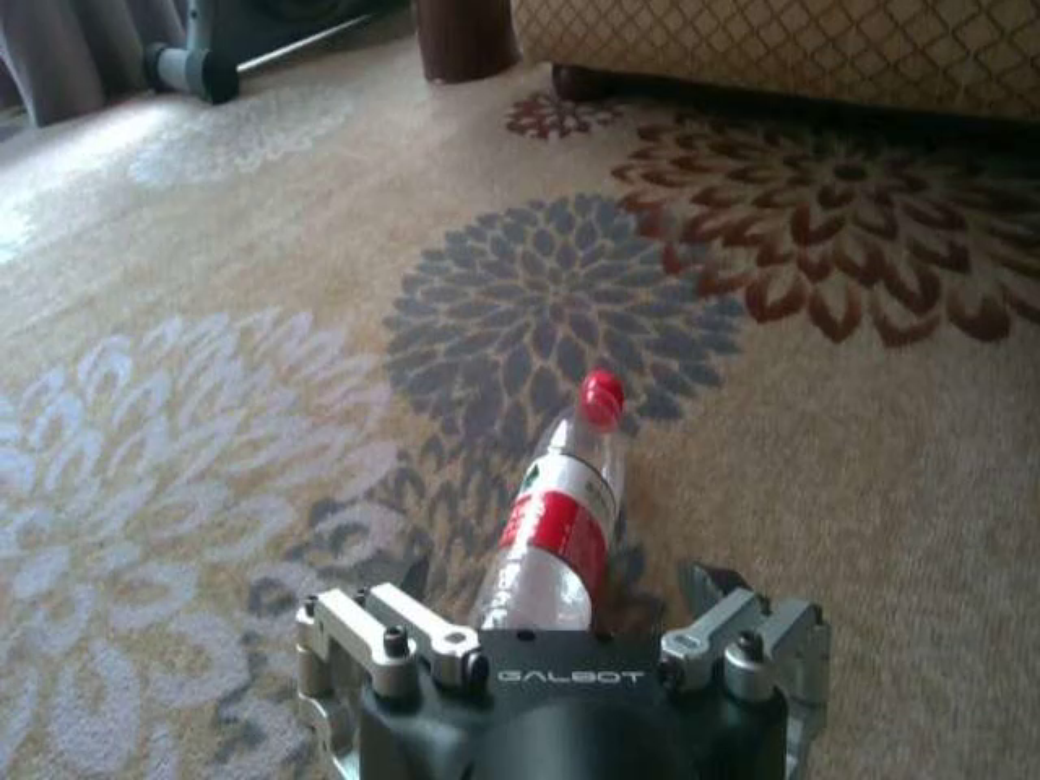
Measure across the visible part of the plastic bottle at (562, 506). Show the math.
Actual size ≈ 5.7 cm
Endpoints: (519, 492), (613, 523)
Apparent size = √((613 − 519)² + (523 − 492)²) = 99 px
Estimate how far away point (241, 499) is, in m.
0.415
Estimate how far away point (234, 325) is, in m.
0.581
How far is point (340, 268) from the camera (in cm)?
63.2
